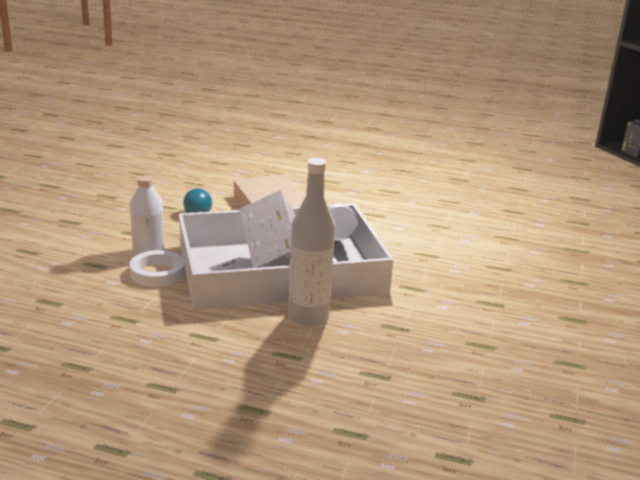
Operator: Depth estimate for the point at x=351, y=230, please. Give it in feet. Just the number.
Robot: 5.4
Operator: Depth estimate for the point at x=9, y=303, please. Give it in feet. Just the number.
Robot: 4.8
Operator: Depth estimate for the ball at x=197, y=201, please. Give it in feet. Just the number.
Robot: 5.9
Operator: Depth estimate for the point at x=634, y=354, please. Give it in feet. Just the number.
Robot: 4.7
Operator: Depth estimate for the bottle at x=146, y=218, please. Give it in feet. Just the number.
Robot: 5.2
